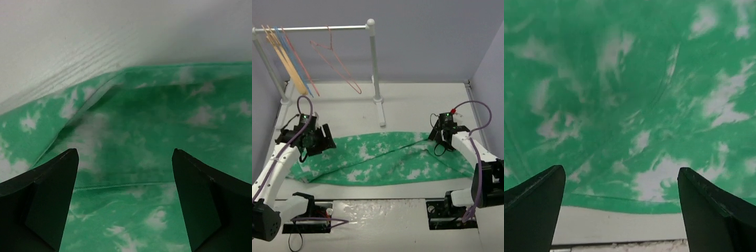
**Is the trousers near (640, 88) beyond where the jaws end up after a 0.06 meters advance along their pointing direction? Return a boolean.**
True

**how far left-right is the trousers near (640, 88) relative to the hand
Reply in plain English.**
Centering the tool tip on the trousers near (640, 88) calls for a sideways translation of 0.014 meters to the right.

